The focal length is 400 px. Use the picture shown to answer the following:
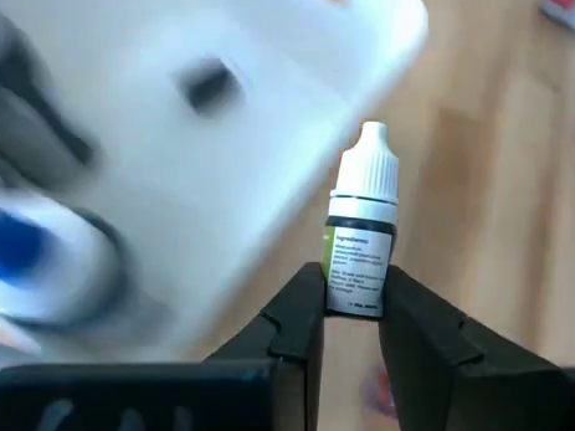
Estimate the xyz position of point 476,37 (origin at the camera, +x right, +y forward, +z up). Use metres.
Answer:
(0.131, 0.268, 0.124)

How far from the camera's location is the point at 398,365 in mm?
82

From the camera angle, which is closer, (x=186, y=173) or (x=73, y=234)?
(x=73, y=234)

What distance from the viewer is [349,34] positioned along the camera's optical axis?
19.9 centimetres

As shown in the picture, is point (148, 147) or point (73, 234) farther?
point (148, 147)

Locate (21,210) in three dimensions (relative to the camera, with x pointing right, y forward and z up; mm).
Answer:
(-63, 100, 1)

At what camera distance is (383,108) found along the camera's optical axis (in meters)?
0.24

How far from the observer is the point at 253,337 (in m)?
0.07

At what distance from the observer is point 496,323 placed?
202mm

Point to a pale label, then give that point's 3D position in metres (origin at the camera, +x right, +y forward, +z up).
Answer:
(359, 244), at (0.017, 0.092, -0.007)

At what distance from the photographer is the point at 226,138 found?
0.22 metres

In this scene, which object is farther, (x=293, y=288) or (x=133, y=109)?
(x=133, y=109)

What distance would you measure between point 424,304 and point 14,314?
92mm

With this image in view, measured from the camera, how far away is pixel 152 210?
203 mm

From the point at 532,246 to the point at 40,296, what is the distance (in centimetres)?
23.2

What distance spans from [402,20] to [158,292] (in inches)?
6.40

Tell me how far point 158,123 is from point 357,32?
113mm

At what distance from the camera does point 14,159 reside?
0.562ft
